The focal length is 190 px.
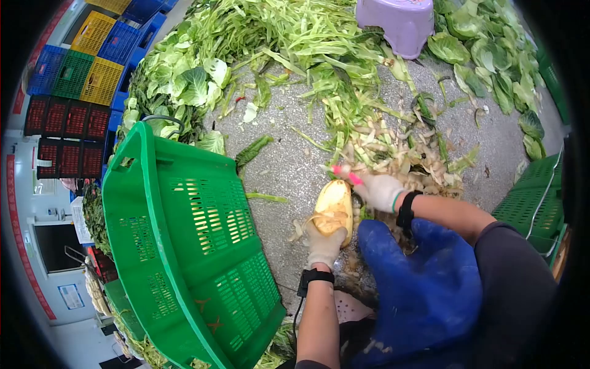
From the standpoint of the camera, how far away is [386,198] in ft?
1.208

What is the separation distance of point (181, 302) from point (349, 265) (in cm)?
44.1

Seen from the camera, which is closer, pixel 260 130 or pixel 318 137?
pixel 318 137

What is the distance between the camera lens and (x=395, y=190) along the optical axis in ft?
1.194

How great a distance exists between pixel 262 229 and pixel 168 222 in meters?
0.353

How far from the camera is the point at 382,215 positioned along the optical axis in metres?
0.449

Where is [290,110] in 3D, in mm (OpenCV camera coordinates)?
(6, -220, 565)

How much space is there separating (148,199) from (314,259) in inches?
13.86

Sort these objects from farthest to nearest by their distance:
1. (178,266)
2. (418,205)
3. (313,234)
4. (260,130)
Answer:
(260,130) > (313,234) > (418,205) > (178,266)

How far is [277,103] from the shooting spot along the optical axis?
58.1 cm

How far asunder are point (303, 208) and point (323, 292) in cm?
26.3

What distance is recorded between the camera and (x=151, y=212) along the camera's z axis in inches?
10.10

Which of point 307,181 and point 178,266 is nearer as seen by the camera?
point 178,266

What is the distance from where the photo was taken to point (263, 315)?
41.4cm

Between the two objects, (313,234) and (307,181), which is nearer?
(313,234)

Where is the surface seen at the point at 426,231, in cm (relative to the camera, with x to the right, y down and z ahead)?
(23.0, 8.4, 24.5)

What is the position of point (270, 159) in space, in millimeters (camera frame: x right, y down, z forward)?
(-56, -66, 587)

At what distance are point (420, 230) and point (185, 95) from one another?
91.4 centimetres

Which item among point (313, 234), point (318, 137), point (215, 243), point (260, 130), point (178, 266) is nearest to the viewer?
point (178, 266)

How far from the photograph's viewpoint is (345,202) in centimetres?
44.4

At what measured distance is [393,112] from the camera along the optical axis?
1.480 feet

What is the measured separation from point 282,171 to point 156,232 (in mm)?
396

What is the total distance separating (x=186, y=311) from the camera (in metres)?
0.232
